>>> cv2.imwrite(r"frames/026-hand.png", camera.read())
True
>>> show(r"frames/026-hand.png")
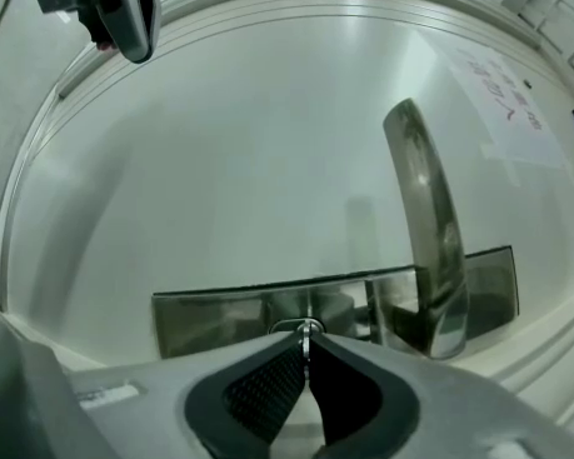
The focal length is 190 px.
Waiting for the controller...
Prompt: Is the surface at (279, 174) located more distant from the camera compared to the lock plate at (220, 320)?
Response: yes

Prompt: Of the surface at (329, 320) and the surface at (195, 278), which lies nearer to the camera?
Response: surface at (329, 320)

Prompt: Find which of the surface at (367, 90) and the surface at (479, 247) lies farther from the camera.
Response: surface at (367, 90)

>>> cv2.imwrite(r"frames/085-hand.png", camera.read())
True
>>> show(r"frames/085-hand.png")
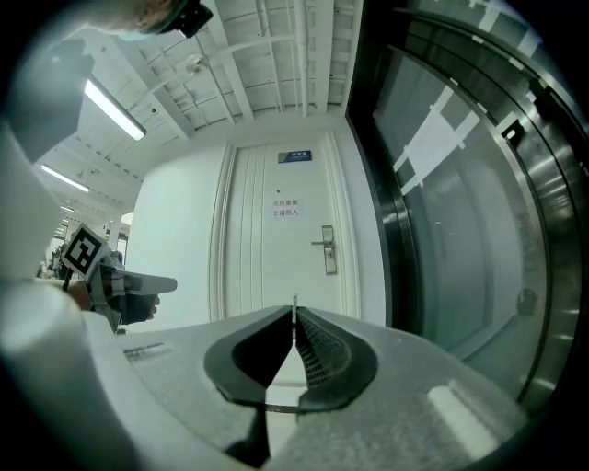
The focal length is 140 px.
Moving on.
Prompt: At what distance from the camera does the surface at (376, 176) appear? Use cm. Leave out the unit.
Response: 88.4

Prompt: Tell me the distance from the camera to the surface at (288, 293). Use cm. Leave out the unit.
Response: 88.1

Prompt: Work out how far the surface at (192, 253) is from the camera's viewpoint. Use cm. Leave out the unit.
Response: 93.9

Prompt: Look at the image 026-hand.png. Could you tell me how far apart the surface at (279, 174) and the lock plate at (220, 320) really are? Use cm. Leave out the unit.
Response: 12.4

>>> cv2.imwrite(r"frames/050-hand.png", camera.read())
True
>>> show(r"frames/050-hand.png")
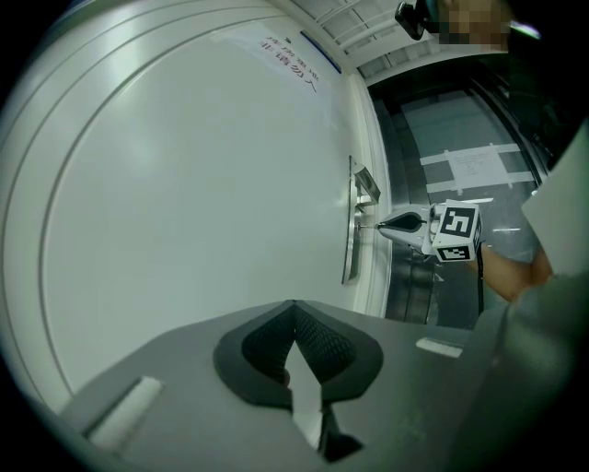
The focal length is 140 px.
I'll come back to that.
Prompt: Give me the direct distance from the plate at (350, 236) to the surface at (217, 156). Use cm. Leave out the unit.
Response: 28.8

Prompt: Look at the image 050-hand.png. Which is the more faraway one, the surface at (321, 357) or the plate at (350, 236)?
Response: plate at (350, 236)

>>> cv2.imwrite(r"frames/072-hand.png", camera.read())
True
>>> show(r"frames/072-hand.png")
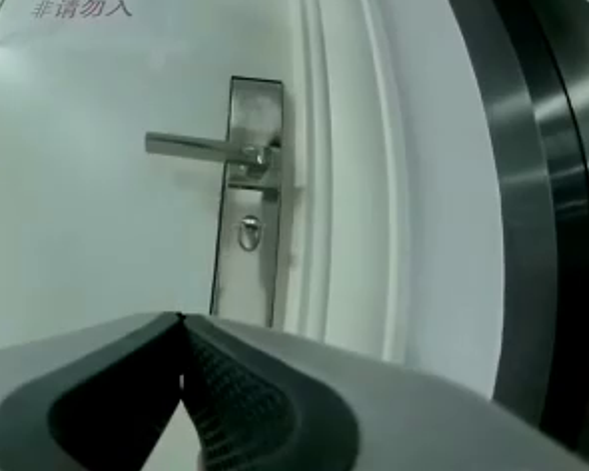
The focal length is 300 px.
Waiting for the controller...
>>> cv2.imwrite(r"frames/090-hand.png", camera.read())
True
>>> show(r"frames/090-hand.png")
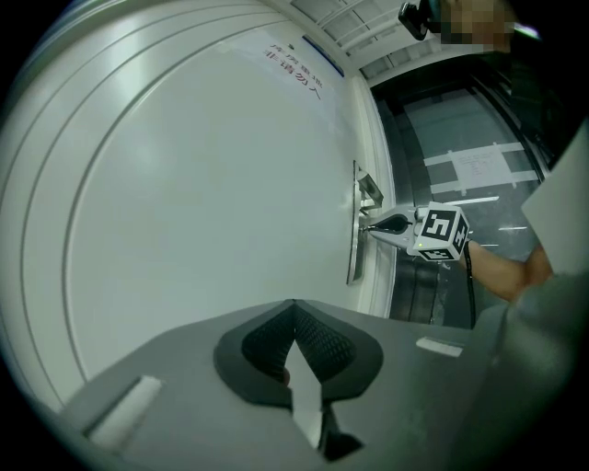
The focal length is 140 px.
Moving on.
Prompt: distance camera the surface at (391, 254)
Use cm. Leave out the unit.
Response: 37.1

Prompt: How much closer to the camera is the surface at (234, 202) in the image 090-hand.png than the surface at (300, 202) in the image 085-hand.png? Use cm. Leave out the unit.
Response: 85.6

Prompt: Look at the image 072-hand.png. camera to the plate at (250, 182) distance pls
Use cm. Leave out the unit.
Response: 34.6

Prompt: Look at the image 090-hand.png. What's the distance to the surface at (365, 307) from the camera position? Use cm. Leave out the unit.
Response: 31.9

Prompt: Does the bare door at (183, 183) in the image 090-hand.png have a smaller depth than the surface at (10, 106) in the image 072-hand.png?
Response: yes

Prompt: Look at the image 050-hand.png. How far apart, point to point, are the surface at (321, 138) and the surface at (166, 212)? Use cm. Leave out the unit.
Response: 29.5

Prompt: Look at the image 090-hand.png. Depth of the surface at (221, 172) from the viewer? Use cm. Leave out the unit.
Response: 13.9

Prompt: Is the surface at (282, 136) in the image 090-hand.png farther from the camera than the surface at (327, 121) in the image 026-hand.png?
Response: yes

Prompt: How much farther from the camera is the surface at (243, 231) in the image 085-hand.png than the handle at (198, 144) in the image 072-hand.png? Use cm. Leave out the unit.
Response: 72.3

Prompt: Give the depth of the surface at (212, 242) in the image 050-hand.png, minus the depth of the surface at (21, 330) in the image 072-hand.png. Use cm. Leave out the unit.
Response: -14.0

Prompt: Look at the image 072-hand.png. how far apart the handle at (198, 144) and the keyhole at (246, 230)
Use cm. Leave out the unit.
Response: 11.4

